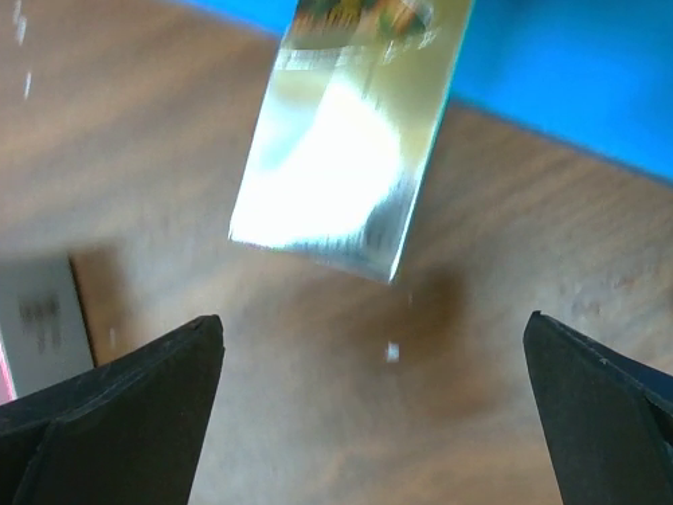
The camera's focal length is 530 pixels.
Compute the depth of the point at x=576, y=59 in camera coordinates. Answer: approximately 0.172 m
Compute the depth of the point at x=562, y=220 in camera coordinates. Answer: approximately 0.185 m
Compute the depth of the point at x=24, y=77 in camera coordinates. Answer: approximately 0.201 m
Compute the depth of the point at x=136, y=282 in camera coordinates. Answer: approximately 0.201 m
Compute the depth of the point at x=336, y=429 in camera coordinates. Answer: approximately 0.197 m
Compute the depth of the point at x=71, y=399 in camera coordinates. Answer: approximately 0.090 m
